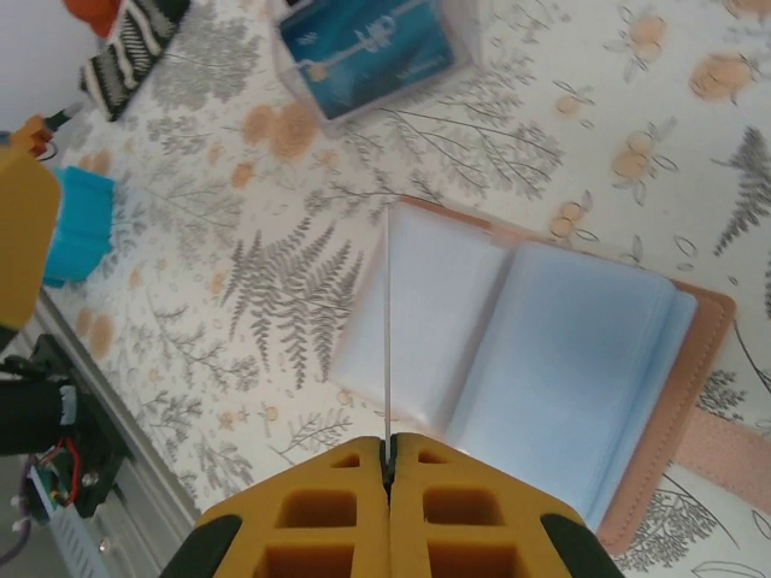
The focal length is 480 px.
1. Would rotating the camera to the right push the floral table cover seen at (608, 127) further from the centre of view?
no
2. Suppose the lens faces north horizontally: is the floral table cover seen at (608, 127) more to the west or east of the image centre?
east
